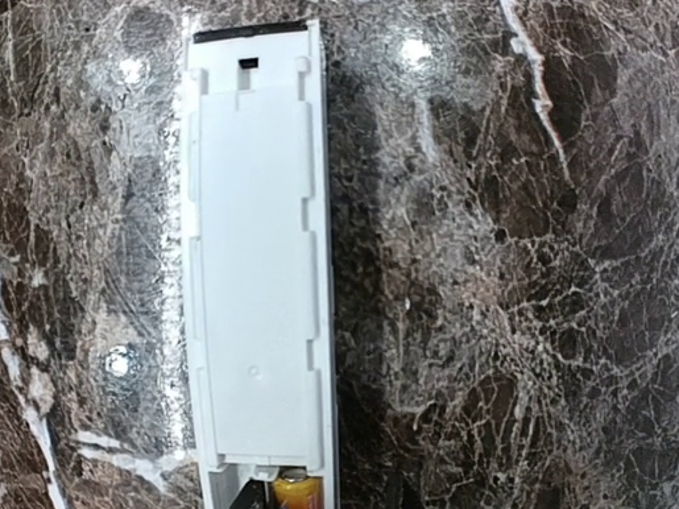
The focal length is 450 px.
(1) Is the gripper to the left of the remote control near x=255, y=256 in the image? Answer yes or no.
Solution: No
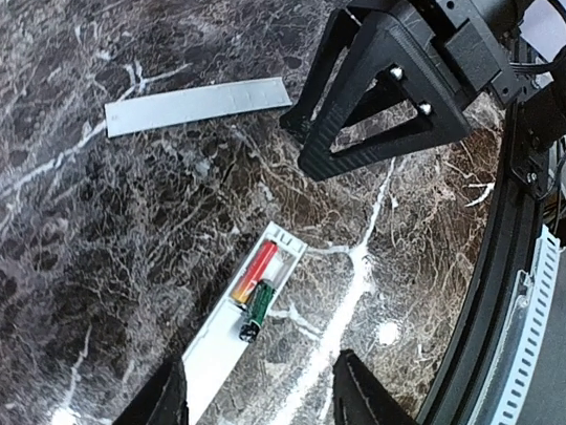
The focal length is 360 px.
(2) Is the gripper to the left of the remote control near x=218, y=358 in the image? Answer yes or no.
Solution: No
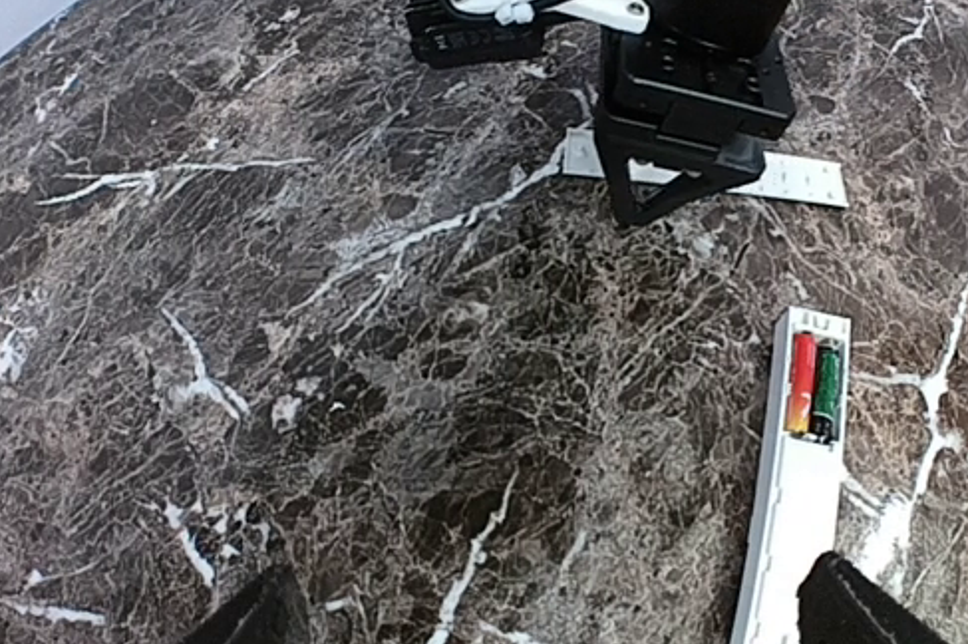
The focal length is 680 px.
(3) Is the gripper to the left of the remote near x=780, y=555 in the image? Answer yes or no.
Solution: Yes
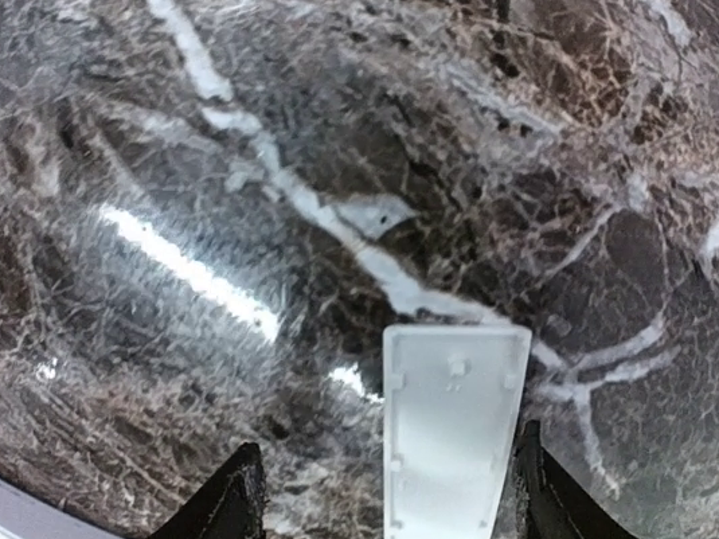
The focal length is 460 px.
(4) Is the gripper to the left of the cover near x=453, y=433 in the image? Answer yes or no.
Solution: Yes
